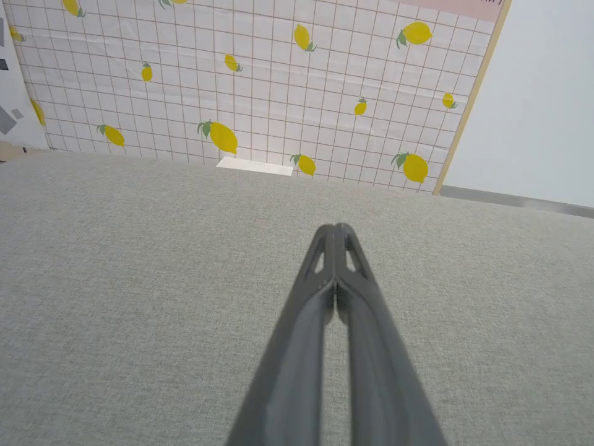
the surface at column 335, row 26 compared to the surface at column 251, row 163, nearer	the surface at column 335, row 26
